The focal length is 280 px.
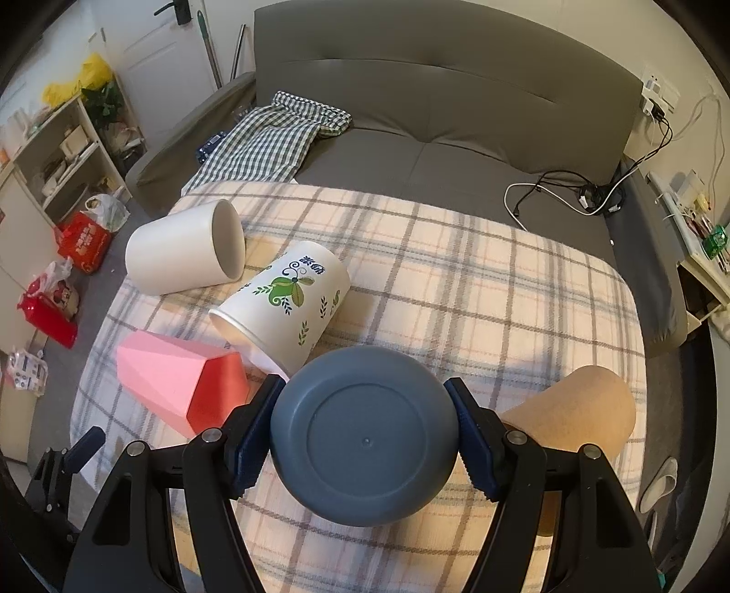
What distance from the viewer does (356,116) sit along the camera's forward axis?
694 millimetres

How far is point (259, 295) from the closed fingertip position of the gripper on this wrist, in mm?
77

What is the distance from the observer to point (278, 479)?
0.159 m

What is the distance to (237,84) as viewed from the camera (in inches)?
25.25

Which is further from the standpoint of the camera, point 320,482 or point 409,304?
point 409,304

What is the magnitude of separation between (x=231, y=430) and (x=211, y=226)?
6.19 inches

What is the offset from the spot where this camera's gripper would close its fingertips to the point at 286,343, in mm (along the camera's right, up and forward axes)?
(-43, 16, 18)

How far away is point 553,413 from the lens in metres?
0.113

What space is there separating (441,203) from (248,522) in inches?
23.94

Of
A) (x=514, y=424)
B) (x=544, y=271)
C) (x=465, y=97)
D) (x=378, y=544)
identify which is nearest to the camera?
(x=514, y=424)

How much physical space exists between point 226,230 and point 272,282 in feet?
0.298

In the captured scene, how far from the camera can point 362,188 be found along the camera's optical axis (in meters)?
0.580

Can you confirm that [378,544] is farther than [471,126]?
No

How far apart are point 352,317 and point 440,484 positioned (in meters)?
0.150

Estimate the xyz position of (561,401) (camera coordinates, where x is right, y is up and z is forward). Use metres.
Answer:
(0.107, -0.052, 0.119)

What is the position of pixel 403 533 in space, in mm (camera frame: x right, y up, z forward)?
(26, -151, 140)

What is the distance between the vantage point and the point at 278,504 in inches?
5.89

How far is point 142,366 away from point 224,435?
12.2 cm

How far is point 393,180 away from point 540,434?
59.7cm

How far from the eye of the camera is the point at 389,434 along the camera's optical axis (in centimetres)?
8.1

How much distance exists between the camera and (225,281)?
0.211 metres

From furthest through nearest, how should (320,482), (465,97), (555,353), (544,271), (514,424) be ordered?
(465,97) > (544,271) > (555,353) > (514,424) > (320,482)

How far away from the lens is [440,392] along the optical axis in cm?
9.1

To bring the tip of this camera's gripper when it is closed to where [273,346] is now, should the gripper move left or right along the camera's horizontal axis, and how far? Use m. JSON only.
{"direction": "left", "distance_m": 0.049}

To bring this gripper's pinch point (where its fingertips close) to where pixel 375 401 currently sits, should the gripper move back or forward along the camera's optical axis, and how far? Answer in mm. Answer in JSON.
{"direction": "back", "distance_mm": 44}

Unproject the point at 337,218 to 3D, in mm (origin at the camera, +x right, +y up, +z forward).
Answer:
(-26, 85, 264)
